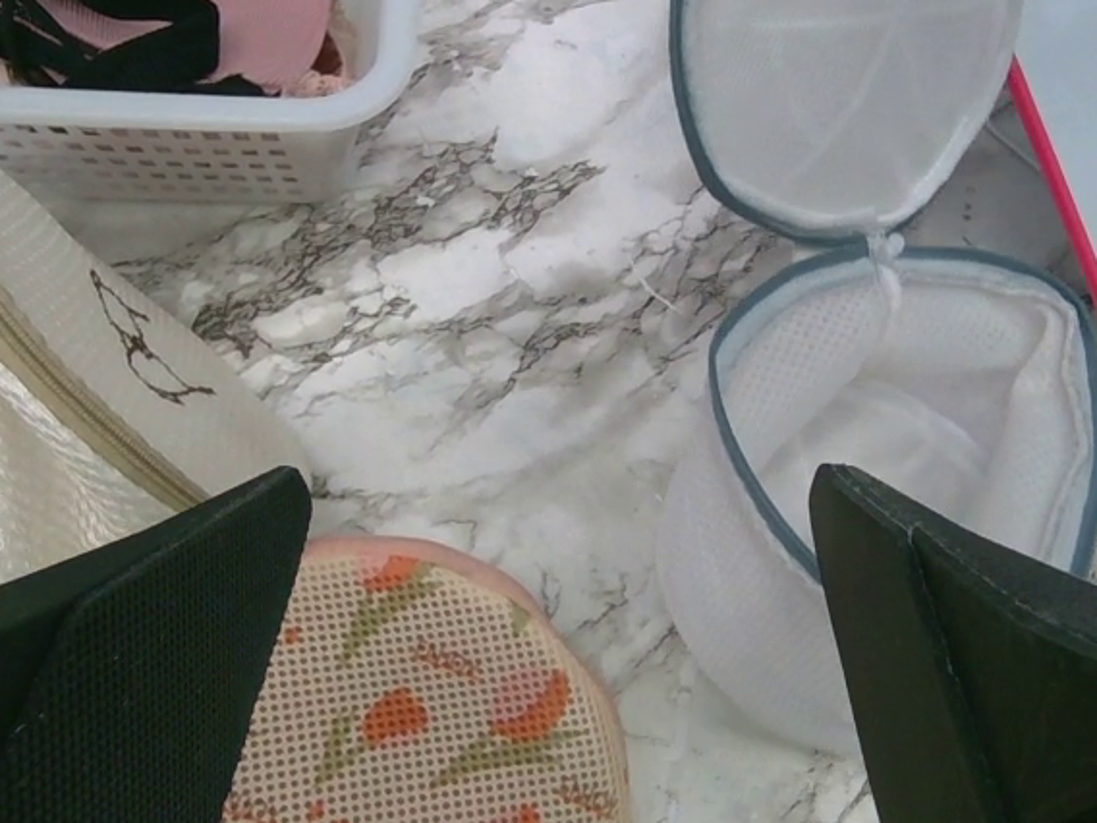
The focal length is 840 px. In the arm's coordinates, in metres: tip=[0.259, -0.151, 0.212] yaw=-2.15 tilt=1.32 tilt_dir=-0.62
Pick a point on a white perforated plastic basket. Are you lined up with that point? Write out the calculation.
White perforated plastic basket: at (105, 145)
Where the gripper would land if lowered straight down: (506, 623)
Offset right in the picture ≈ -0.160 m
Offset up in the picture ≈ 0.170 m
Picture right, in the arm's axes = (cos(yaw), sin(yaw)) = (cos(-2.15), sin(-2.15)) = (-0.547, -0.837)
Picture up, in the arm's axes = (-sin(yaw), cos(yaw)) = (0.837, -0.547)
Move = offset right × picture right + offset up × picture up = -0.160 × (-0.547, -0.837) + 0.170 × (0.837, -0.547) = (0.230, 0.041) m
New position = tip + move = (0.259, -0.151) + (0.230, 0.041) = (0.489, -0.110) m
Distance to move = √(0.230² + 0.041²) = 0.234 m
Lined up (within 0.02 m)? 0.234 ≥ 0.02, so no
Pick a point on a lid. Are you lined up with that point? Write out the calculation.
Lid: at (844, 2)
Where the gripper would land if lowered straight down: (506, 623)
Offset right in the picture ≈ 0.096 m
Offset up in the picture ≈ 0.181 m
Picture right, in the arm's axes = (cos(yaw), sin(yaw)) = (cos(-2.15), sin(-2.15)) = (-0.547, -0.837)
Picture up, in the arm's axes = (-sin(yaw), cos(yaw)) = (0.837, -0.547)
Move = offset right × picture right + offset up × picture up = 0.096 × (-0.547, -0.837) + 0.181 × (0.837, -0.547) = (0.099, -0.179) m
New position = tip + move = (0.259, -0.151) + (0.099, -0.179) = (0.358, -0.330) m
Distance to move = √(0.099² + (-0.179)²) = 0.205 m
Lined up (within 0.02 m)? 0.205 ≥ 0.02, so no
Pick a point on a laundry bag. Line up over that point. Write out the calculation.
Laundry bag: at (906, 358)
Where the gripper would land if lowered straight down: (506, 623)
Offset right in the picture ≈ 0.153 m
Offset up in the picture ≈ 0.101 m
Picture right, in the arm's axes = (cos(yaw), sin(yaw)) = (cos(-2.15), sin(-2.15)) = (-0.547, -0.837)
Picture up, in the arm's axes = (-sin(yaw), cos(yaw)) = (0.837, -0.547)
Move = offset right × picture right + offset up × picture up = 0.153 × (-0.547, -0.837) + 0.101 × (0.837, -0.547) = (0.001, -0.183) m
New position = tip + move = (0.259, -0.151) + (0.001, -0.183) = (0.260, -0.334) m
Distance to move = √(0.001² + (-0.183)²) = 0.183 m
Already lined up (within 0.02 m)? 0.183 ≥ 0.02, so no
